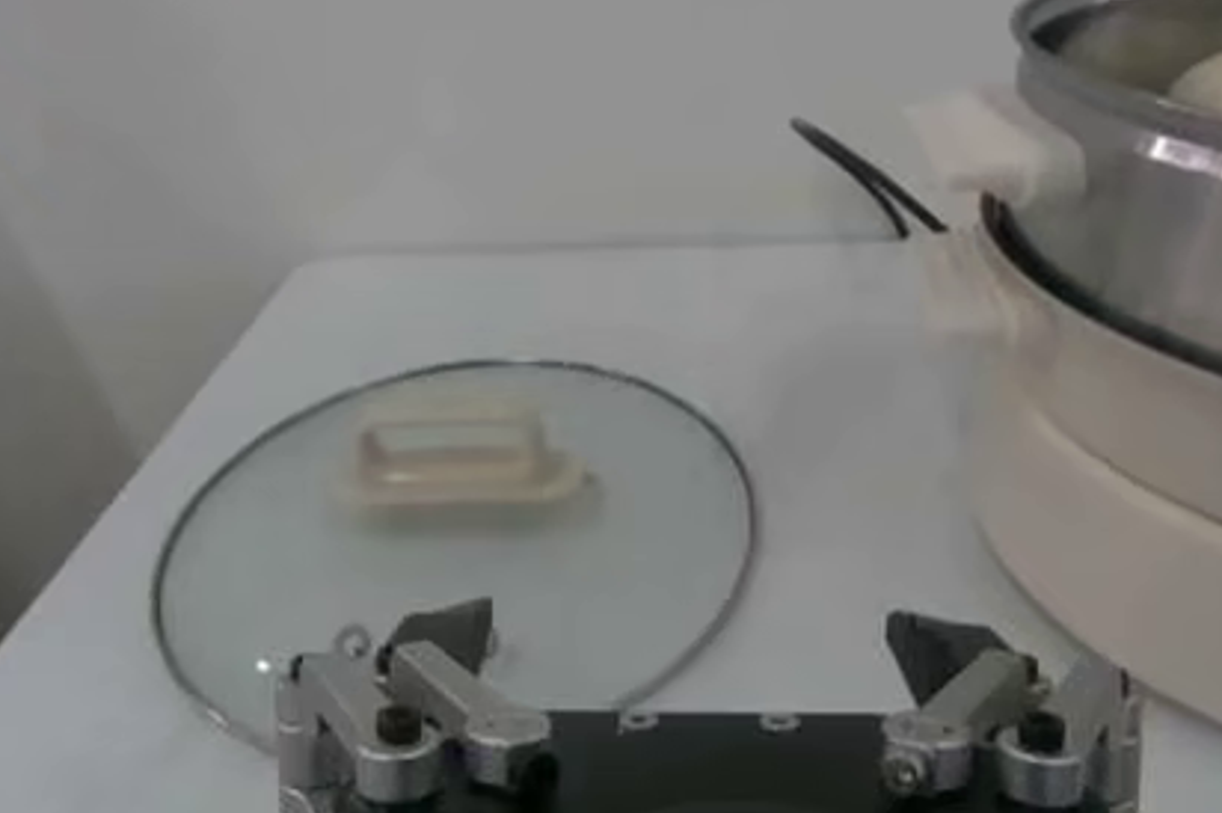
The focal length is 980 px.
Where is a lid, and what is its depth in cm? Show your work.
Position in the image: (532, 485)
Edges: (154, 577), (753, 511)
Size in the image = √((753 − 154)² + (577 − 511)²) = 603 px
Real size ≈ 27.8 cm
Distance from the camera = focal length × real size ÷ size in the image = 980 × 27.8 ÷ 603 = 45.2 cm
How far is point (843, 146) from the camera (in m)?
0.67
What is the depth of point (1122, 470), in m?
0.33
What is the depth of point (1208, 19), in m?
0.43
